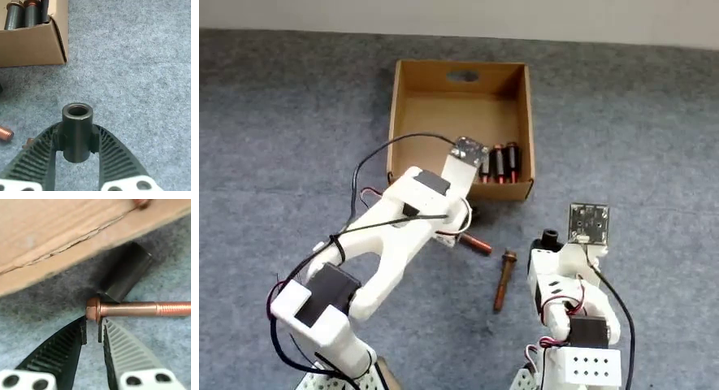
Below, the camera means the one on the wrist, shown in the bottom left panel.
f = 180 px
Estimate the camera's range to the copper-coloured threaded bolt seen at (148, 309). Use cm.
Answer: 11.5 cm
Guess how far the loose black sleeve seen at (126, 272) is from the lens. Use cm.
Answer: 10.3 cm
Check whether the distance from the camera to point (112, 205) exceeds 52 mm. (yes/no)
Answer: yes
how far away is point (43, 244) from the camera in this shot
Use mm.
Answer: 110 mm
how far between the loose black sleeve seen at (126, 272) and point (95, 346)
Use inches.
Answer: 2.5 in
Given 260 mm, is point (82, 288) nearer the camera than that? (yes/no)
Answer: yes
